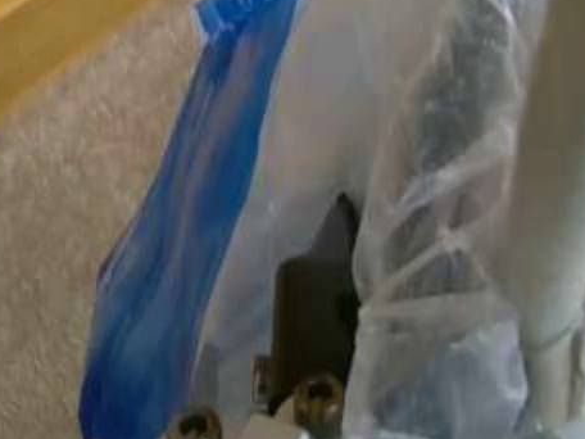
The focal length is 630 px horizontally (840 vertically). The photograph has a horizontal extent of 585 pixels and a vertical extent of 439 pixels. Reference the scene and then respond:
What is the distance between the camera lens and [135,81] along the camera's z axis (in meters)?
0.507

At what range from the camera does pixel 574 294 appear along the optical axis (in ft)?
0.313

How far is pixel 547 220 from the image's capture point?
0.298 feet

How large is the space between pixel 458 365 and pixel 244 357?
0.058 meters

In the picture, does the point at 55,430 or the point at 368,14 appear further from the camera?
the point at 55,430

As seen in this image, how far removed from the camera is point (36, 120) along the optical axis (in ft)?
1.531

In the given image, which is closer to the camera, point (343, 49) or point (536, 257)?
point (536, 257)

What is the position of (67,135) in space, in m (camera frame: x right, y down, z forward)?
(-0.169, -0.047, 0.471)

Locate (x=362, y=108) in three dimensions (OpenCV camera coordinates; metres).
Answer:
(0.015, -0.018, 0.133)

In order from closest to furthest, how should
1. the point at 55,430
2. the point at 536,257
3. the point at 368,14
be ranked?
1. the point at 536,257
2. the point at 368,14
3. the point at 55,430

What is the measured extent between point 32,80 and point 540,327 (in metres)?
0.436

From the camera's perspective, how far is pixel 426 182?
0.109 metres

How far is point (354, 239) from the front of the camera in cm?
12.7

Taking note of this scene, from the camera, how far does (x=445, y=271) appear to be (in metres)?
0.104

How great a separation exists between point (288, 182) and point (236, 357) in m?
0.032

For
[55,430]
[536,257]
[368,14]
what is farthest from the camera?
[55,430]

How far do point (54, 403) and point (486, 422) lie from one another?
0.366 metres

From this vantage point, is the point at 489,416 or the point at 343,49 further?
the point at 343,49

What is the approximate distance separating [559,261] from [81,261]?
15.69 inches

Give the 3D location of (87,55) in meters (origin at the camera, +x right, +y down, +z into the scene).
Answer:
(-0.162, -0.097, 0.499)

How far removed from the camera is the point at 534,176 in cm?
9.0

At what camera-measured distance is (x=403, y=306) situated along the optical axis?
104 mm
